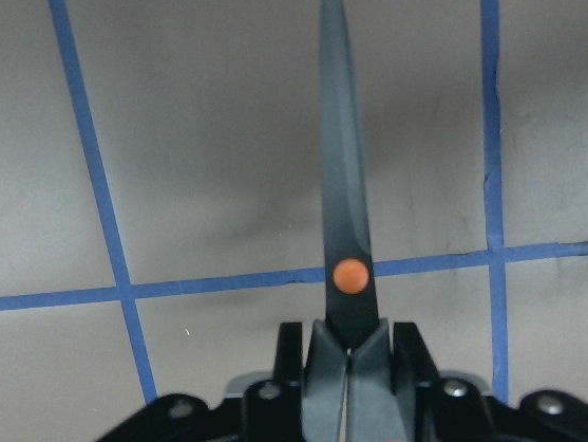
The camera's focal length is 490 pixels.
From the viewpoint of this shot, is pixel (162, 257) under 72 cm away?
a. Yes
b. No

a

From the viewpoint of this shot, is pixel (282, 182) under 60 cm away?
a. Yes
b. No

a

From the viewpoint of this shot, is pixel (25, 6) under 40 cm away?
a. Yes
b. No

a

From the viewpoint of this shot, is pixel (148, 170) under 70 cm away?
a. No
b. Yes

b

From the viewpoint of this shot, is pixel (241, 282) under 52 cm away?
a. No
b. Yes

b

